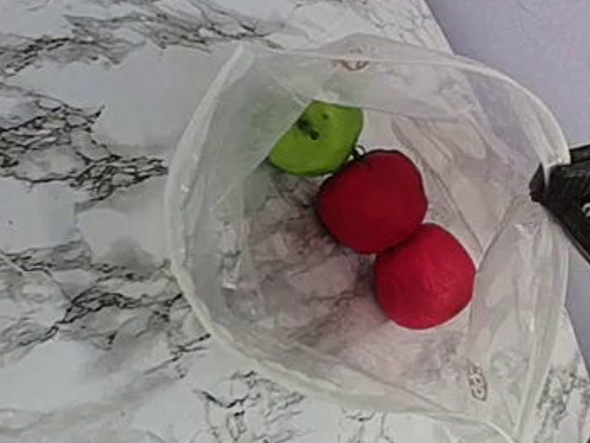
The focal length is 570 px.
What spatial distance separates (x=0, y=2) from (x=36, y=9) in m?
0.024

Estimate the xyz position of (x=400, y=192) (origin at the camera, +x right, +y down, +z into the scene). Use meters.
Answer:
(0.068, -0.018, 0.364)

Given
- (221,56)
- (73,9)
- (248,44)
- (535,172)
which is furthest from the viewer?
(248,44)

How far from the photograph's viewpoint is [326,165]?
1.226ft

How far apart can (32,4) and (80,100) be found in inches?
2.99

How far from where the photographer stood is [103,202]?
296mm

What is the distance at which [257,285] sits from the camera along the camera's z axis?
347 mm

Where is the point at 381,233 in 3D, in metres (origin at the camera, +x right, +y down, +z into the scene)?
(0.057, 0.008, 0.374)

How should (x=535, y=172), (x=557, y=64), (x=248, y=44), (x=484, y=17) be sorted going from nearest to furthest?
(x=535, y=172)
(x=248, y=44)
(x=557, y=64)
(x=484, y=17)

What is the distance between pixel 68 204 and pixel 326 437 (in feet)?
0.684

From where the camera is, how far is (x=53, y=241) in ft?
0.875

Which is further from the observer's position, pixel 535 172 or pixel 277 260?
pixel 277 260

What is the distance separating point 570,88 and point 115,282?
675 mm

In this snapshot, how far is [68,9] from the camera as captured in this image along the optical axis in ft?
1.086

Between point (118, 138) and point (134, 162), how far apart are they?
1.7cm

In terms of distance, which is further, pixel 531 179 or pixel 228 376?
pixel 228 376

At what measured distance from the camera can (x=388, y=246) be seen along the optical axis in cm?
38.3

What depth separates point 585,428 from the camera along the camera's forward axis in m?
0.630

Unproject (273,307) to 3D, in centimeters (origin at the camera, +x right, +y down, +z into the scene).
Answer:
(-1.3, 5.3, 35.0)

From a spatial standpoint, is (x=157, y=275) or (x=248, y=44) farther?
(x=248, y=44)

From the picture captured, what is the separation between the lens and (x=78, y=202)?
28.5cm

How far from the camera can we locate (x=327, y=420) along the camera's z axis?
1.133 ft

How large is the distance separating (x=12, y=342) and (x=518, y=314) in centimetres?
21.7
